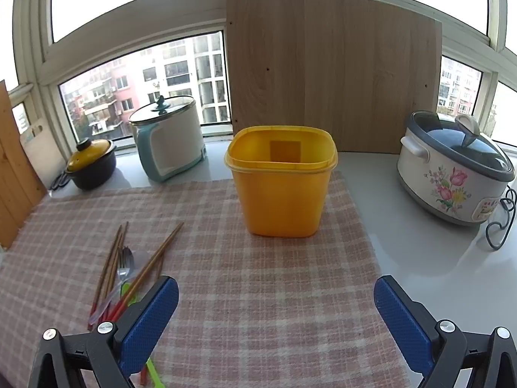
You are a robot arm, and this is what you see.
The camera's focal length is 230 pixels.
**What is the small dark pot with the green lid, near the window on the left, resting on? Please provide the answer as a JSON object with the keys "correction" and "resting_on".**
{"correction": "The lid of the small dark pot is yellow, not green.", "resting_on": "the white countertop"}

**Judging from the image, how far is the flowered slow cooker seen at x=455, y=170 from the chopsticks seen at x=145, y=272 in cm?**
The 3D distance between the flowered slow cooker seen at x=455, y=170 and the chopsticks seen at x=145, y=272 comes to 52.7 cm.

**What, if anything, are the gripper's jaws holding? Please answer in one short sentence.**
The gripper's jaws are open and are not holding anything.

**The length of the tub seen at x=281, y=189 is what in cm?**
The longest visible dimension of the tub seen at x=281, y=189 is 17.5 cm.

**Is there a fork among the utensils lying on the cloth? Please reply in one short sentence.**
Yes, a fork lies among the utensils on the cloth.

